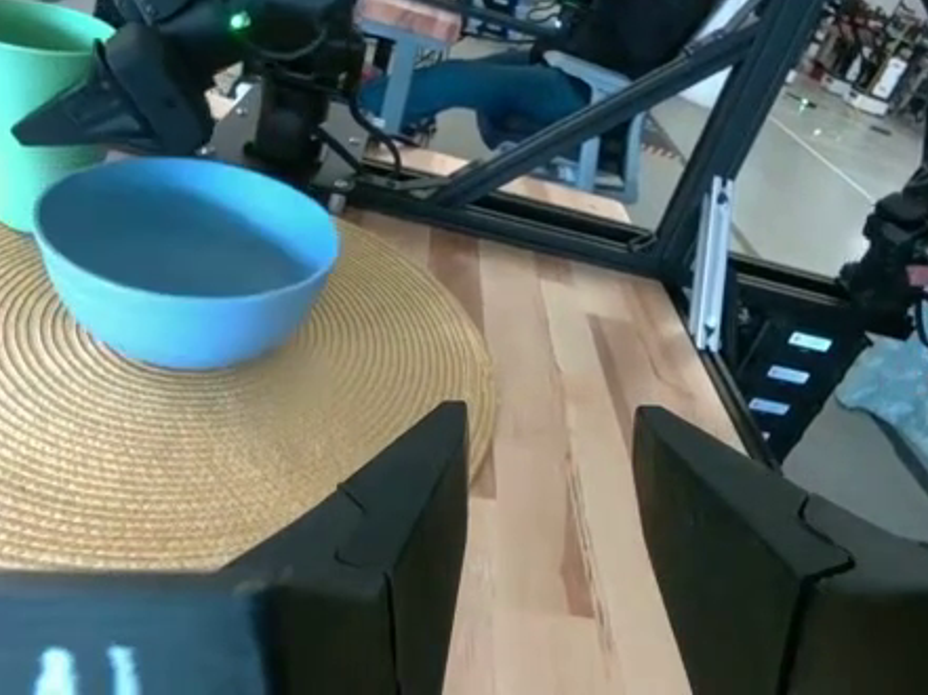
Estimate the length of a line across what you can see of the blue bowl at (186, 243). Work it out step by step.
Physical span ≈ 14.2 cm
Opposite edges: (45, 264), (333, 264)
Span in the image = 333 - 45 = 288 px
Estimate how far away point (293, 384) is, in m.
0.388
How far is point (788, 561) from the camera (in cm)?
6.3
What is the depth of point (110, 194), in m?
0.370
